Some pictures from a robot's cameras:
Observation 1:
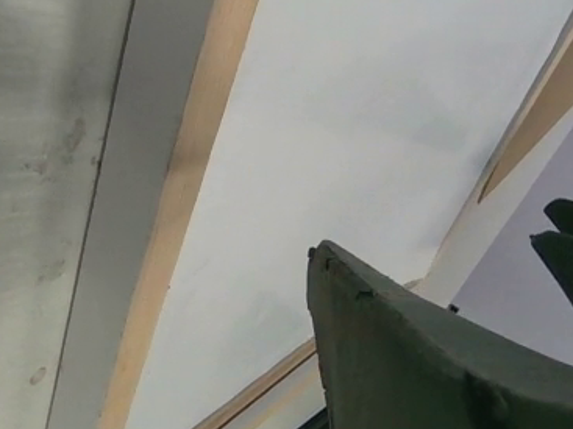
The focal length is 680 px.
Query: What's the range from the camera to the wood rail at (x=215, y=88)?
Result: 14.4 cm
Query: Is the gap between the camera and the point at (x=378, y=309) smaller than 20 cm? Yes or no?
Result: yes
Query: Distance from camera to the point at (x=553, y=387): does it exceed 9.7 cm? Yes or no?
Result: no
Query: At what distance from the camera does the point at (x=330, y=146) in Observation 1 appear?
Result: 27.4 cm
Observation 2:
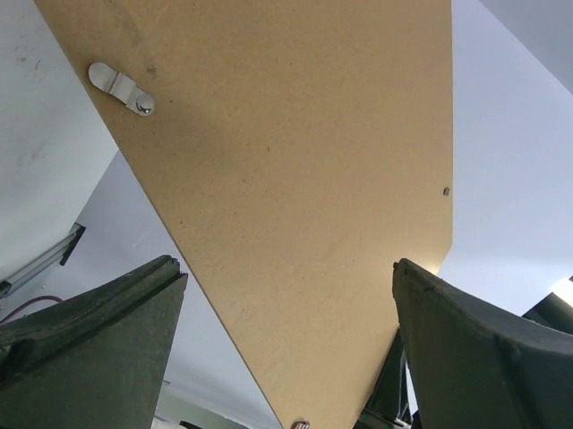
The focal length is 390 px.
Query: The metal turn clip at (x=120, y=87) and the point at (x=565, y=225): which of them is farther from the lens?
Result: the point at (x=565, y=225)
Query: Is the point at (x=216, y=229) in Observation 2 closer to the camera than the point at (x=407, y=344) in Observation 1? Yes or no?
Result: no
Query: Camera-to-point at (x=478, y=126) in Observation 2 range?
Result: 70.6 cm
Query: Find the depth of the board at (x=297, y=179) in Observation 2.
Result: 20.3 cm
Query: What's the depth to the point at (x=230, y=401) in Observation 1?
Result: 36.4 cm
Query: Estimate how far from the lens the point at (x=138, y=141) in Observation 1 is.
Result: 15.0 cm
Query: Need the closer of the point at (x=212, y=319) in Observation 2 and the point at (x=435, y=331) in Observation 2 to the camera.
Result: the point at (x=435, y=331) in Observation 2
